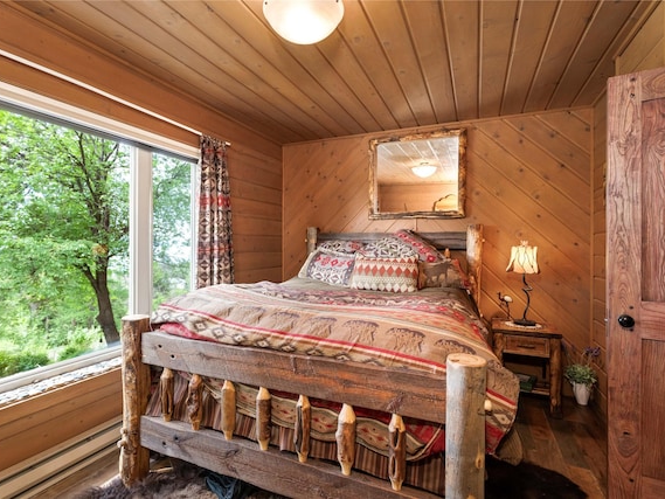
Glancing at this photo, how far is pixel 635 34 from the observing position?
5.81 feet

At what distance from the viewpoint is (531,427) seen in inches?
86.3

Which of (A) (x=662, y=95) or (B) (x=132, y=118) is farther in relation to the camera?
(B) (x=132, y=118)

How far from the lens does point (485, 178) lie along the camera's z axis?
3031 mm

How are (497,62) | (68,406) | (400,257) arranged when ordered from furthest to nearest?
(400,257) > (497,62) > (68,406)

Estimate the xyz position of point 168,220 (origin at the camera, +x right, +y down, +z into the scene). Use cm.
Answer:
(-134, -24, 252)

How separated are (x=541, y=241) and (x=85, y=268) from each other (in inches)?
139

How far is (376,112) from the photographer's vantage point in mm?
2878

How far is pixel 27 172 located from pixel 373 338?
6.80 feet

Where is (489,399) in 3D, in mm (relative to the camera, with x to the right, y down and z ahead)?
(501, 481, 1040)

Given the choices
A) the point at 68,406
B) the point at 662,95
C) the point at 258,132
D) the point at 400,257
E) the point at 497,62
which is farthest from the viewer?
the point at 258,132

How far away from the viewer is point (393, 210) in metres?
3.31

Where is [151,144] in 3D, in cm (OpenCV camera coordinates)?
(-133, -77, 226)

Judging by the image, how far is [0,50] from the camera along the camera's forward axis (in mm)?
1454

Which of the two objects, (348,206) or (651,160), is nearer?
(651,160)

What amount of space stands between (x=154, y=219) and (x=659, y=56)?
3096mm

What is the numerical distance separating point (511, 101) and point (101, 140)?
3107mm

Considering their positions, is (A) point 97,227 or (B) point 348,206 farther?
(B) point 348,206

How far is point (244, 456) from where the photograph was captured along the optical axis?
1287 mm

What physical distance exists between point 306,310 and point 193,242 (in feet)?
5.77

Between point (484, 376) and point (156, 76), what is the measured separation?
2.63 meters

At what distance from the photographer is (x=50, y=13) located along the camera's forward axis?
5.15ft

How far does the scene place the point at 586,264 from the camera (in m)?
2.73
